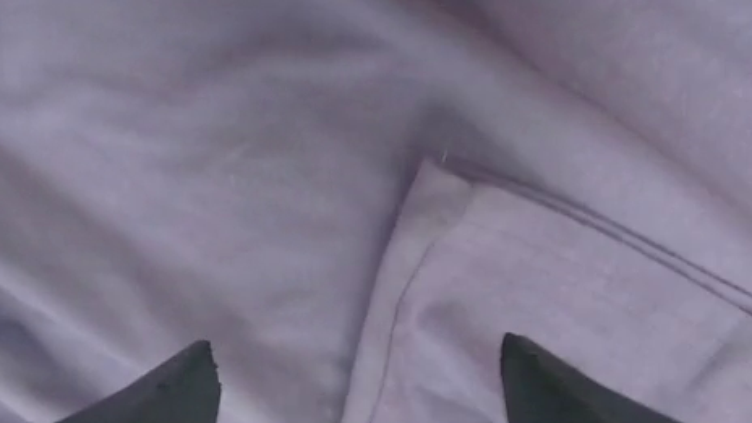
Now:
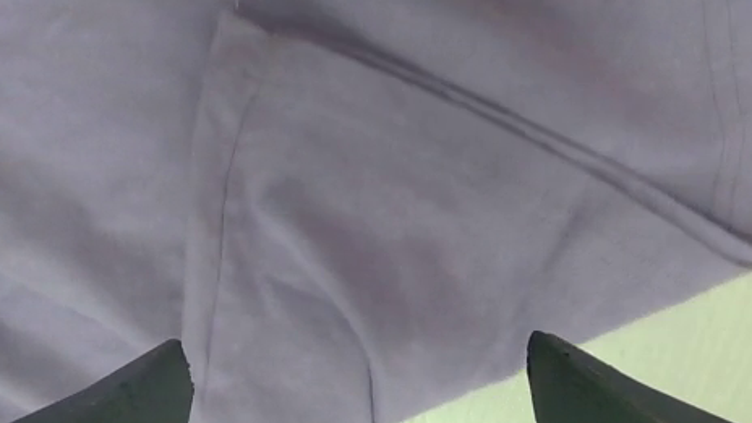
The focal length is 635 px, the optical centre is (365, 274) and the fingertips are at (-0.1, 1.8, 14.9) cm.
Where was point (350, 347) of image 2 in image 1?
out of view
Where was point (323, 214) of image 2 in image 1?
[482, 335]
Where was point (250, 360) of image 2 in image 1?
out of view
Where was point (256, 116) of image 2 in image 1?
[437, 250]
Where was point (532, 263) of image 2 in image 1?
[676, 384]
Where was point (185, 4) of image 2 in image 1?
[374, 142]
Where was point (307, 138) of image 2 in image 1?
[478, 268]
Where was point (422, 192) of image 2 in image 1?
[579, 318]
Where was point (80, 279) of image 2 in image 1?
[238, 387]
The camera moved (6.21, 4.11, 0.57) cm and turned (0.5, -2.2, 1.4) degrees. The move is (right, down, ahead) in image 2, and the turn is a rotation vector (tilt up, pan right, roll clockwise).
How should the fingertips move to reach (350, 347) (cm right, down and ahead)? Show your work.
Match in image 1: out of view, so can't triangulate
Depth ≈ 22.7 cm
Right of the camera = (x - centre x) * depth / focal length = (350 - 365) * 22.7 / 635 = -0.5 cm
Down from the camera = (y - centre y) * depth / focal length = (347 - 274) * 22.7 / 635 = 2.6 cm
Offset = (right, down, depth) - fingertips = (-0.5, 2.6, 22.7) - (-0.1, 1.8, 14.9) = (-0.4, 0.8, 7.8) cm
Is that point where the fingertips would close? no
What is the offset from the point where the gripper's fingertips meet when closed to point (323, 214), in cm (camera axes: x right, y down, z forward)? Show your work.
Match in image 1: (482, 335)
Lens distortion: small
With the camera's turn undone = (482, 335) rotated by (-0.5, 2.2, -1.4) degrees = (509, 338)
Parallax in x = 509 - 323 = 186 px
Pixels from centre = 509 - 365 = 144 px
Depth = (focal length * move right - pixels from centre * move ahead) / parallax = (635 * 6.21 - 144 * 0.57) / 186 = (3943.35 - 82.08) / 186 = 3861.27 / 186 = 20.8 cm
Right of the camera = (x - centre x) * depth / focal length = (323 - 365) * 20.8 / 635 = -1.4 cm
Down from the camera = (y - centre y) * depth / focal length = (214 - 274) * 20.8 / 635 = -2.0 cm
Offset = (right, down, depth) - fingertips = (-1.4, -2.0, 20.8) - (-0.1, 1.8, 14.9) = (-1.3, -3.8, 5.9) cm
Is that point where the fingertips would close? no
